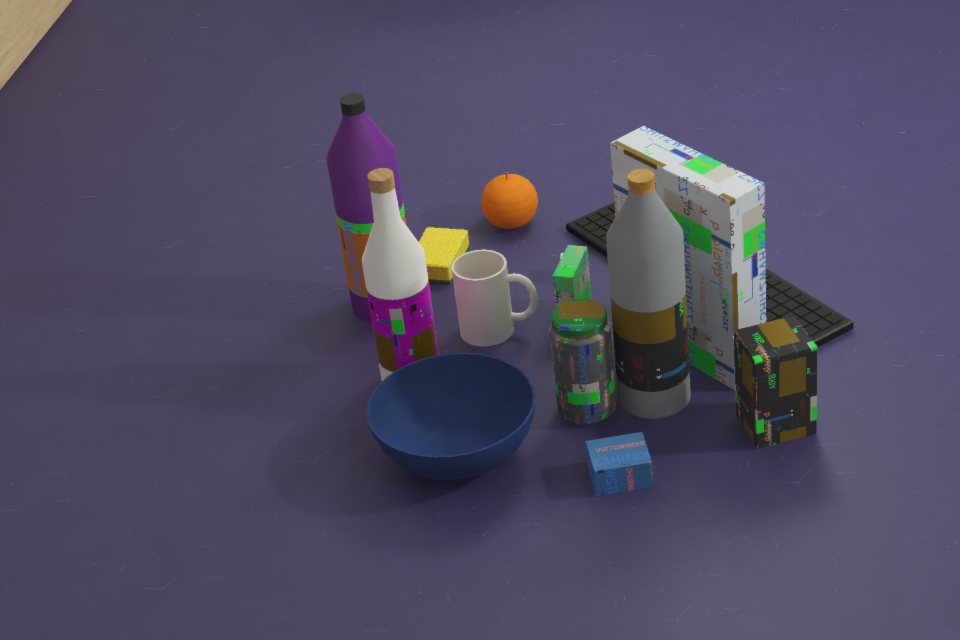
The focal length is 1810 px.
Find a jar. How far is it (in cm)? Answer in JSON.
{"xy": [582, 361], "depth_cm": 210.5}
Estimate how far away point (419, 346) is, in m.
2.205
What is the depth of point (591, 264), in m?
2.450
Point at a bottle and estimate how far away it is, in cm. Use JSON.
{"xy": [648, 303], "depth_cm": 206.7}
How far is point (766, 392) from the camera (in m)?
2.053
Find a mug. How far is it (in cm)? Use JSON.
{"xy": [487, 297], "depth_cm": 227.7}
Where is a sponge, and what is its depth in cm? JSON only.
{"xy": [443, 252], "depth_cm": 245.4}
